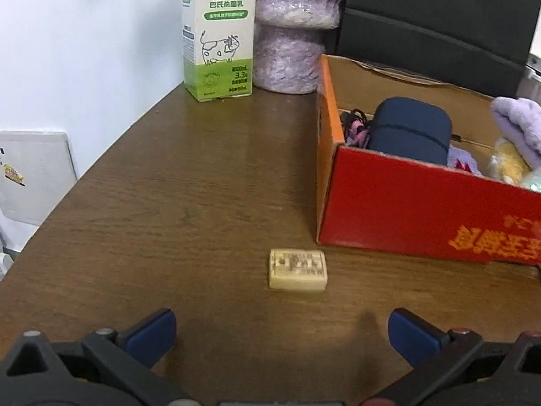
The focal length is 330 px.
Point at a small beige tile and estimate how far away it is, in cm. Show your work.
Position in the image: (298, 269)
Edges: (268, 269), (327, 271)
Size in the image = √((327 − 268)² + (271 − 269)²) = 59 px
Physical size ≈ 3.2 cm
Depth = focal length × physical size ÷ size in the image = 330 × 3.2 ÷ 59 = 17.9 cm
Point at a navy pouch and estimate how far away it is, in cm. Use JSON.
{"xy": [411, 131], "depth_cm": 24.8}
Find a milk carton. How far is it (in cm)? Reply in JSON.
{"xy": [219, 17], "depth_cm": 31.1}
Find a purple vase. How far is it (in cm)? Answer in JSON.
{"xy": [299, 17], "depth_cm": 33.1}
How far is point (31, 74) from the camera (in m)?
0.518
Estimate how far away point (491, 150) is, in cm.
36.9
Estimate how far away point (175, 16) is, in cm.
44.8
